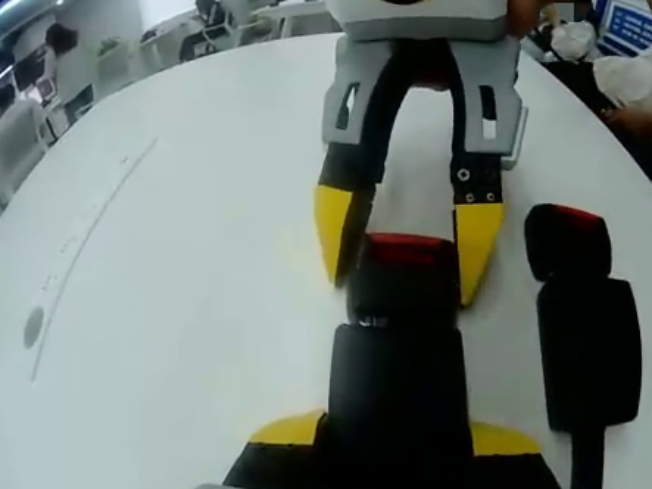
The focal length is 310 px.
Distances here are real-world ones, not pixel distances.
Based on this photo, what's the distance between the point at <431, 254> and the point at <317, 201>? roughly 2.5 inches
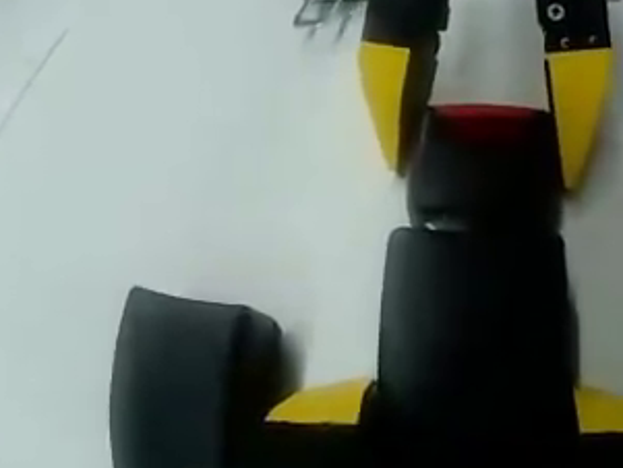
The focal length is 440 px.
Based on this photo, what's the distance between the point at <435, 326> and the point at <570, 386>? roughly 1.5 inches
